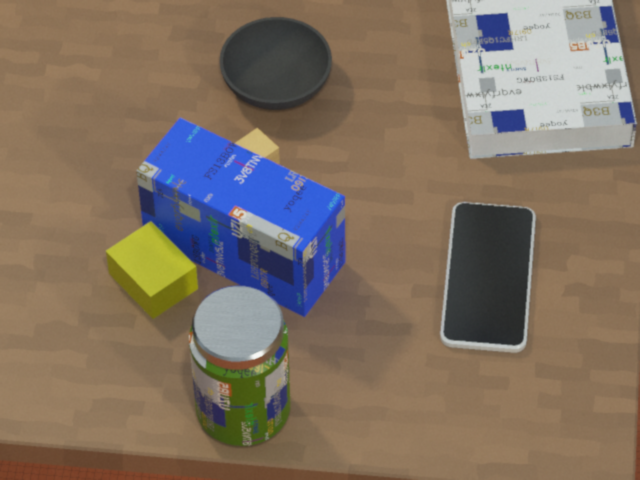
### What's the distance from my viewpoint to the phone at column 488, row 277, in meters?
roughly 2.04 m

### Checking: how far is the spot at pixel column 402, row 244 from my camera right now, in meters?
roughly 2.07 m

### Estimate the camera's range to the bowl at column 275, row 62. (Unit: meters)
roughly 2.18 m

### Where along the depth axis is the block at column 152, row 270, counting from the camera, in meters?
roughly 2.02 m

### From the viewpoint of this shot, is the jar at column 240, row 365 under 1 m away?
no

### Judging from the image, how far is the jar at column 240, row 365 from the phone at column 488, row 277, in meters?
roughly 0.27 m

